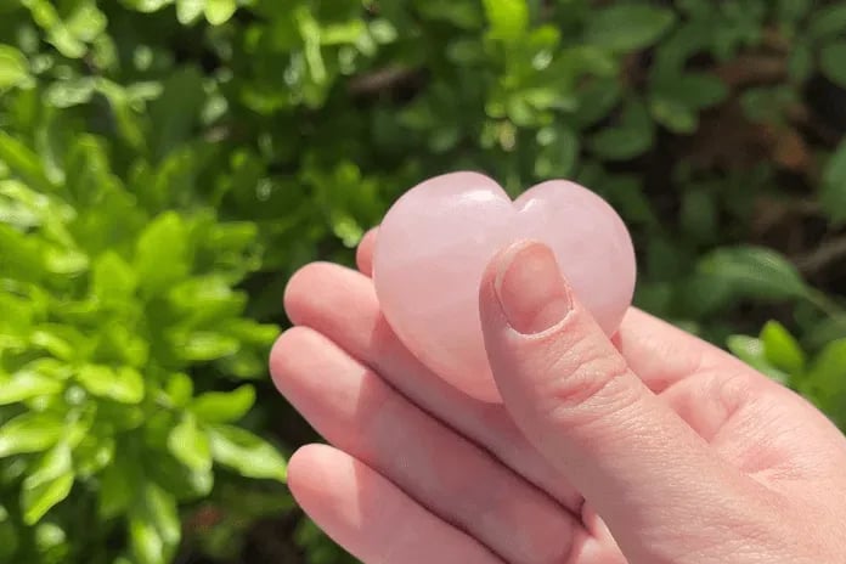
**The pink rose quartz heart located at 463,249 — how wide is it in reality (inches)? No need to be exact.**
2 in

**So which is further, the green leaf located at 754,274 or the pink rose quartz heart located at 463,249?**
the green leaf

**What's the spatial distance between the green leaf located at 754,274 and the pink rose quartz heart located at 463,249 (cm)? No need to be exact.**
10 cm

